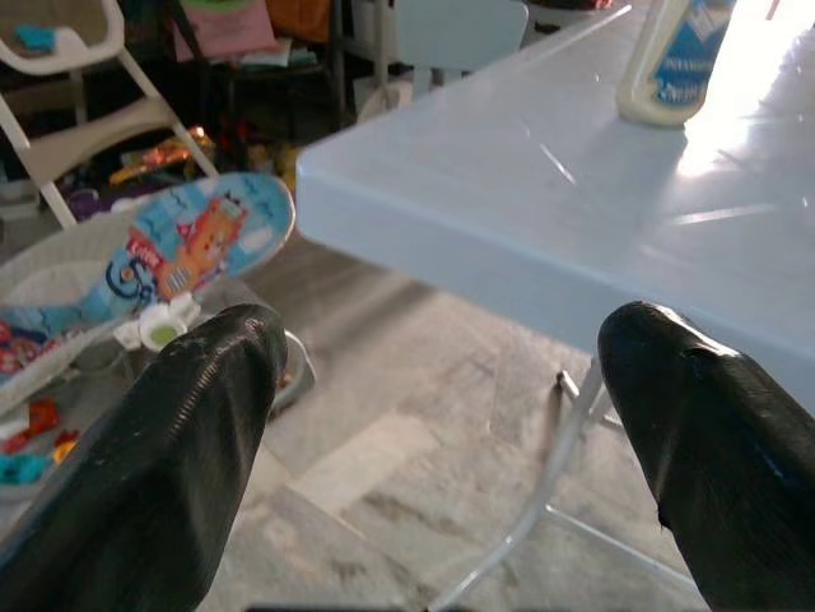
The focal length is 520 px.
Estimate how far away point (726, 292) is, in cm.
20.4
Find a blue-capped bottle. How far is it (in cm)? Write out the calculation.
Position in the image: (664, 88)
Edges: (637, 45), (712, 69)
Size in the image = √((712 - 637)² + (69 - 45)²) = 79 px
Physical size ≈ 5.0 cm
Depth = focal length · physical size / size in the image = 520 · 5.0 / 79 = 32.9 cm
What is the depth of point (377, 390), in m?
1.075
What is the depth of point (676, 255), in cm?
22.3
